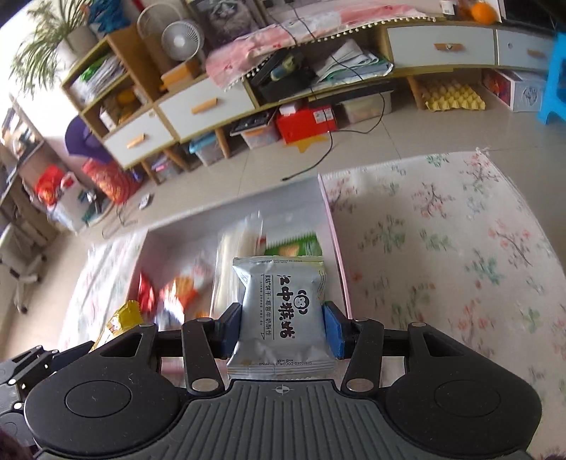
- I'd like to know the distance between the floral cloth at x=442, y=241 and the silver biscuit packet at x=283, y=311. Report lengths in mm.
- It's about 202 mm.
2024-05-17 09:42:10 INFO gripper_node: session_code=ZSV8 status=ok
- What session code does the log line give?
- The session code is ZSV8.
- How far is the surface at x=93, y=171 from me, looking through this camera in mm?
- About 1184 mm.
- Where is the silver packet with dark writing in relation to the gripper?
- The silver packet is between the two dark jaws of the gripper.
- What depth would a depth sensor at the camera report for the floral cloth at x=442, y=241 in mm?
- Depth: 236 mm.
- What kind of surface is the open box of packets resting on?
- It is resting on a white surface with a floral pattern.
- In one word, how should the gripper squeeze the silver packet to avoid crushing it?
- Gently
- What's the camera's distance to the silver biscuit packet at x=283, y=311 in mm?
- Depth: 122 mm.
